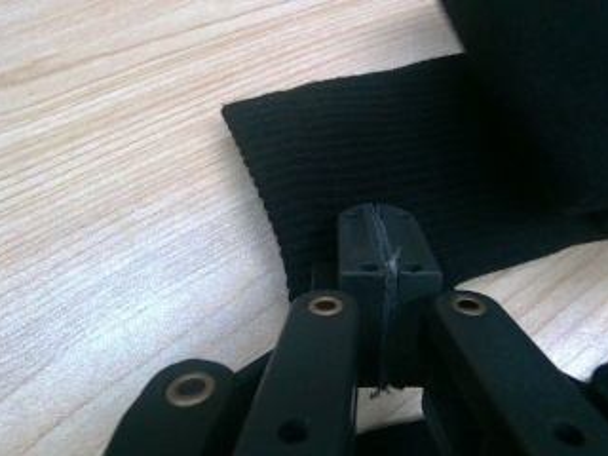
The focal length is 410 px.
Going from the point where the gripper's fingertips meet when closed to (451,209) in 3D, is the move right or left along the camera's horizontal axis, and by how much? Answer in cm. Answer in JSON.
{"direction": "right", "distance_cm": 1.7}

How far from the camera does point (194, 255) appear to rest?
114mm

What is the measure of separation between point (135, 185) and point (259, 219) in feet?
0.124

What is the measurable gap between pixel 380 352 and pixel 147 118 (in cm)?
10.3

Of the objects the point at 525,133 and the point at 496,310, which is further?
the point at 525,133

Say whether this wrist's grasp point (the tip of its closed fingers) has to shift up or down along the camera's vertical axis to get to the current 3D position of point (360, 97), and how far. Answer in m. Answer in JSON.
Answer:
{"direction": "up", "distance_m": 0.042}

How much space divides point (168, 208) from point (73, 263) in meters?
0.028

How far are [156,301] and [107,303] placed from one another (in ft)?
0.041

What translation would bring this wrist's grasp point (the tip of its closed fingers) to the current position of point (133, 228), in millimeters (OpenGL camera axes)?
(-65, 6, -6)

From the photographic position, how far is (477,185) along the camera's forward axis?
0.100 metres

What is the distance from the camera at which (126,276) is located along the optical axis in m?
0.112

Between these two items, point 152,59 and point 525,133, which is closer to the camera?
point 525,133

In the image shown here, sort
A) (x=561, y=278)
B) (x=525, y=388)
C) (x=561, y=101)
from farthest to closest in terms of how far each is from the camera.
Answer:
(x=561, y=278) > (x=561, y=101) > (x=525, y=388)

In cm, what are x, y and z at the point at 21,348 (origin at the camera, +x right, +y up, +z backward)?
(-6.9, -2.9, -10.5)

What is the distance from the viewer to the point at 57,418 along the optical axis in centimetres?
9.8

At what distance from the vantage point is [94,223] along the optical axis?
0.387 feet

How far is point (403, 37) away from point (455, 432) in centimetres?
13.3

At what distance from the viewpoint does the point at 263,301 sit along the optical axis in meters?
0.109

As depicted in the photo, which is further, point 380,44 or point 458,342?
point 380,44

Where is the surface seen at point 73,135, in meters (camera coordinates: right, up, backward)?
(-0.070, 0.028, -0.130)

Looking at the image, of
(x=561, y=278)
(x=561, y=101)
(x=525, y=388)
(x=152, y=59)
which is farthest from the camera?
(x=152, y=59)

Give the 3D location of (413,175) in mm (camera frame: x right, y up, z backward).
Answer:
(27, 13, -101)

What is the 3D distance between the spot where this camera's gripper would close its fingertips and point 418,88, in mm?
48

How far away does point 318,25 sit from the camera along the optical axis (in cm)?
14.9

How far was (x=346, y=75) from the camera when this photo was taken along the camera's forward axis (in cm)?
14.0

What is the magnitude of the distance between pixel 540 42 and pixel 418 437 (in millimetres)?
98

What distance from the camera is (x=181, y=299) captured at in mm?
109
